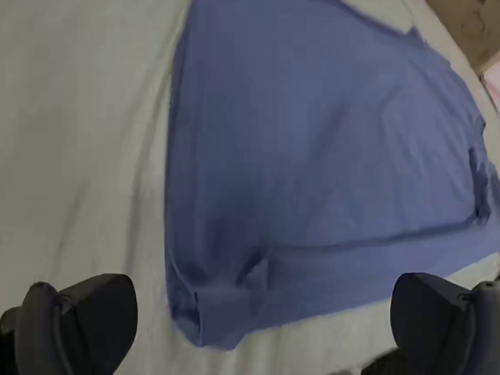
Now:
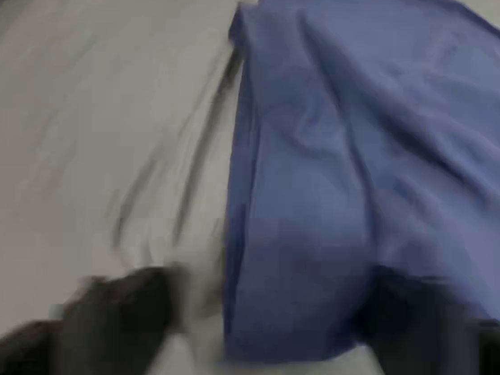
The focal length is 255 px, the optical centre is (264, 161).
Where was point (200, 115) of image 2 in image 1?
[149, 67]
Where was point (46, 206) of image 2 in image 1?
[48, 116]
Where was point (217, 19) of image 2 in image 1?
[159, 10]
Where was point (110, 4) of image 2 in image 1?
out of view
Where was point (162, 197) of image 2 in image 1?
[128, 107]
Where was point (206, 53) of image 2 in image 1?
[152, 32]
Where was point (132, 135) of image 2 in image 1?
[108, 75]
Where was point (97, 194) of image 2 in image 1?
[87, 107]
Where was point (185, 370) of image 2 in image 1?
[139, 198]
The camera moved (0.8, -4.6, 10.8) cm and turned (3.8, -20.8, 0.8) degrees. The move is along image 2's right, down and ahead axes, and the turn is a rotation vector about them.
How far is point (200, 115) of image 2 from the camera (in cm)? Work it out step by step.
Same point in image 1: (149, 67)
Lens distortion: too large to triangulate
Estimated depth ≈ 12.7 cm
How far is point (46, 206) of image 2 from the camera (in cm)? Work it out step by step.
Same point in image 1: (48, 116)
Lens distortion: too large to triangulate
Estimated depth ≈ 10.3 cm
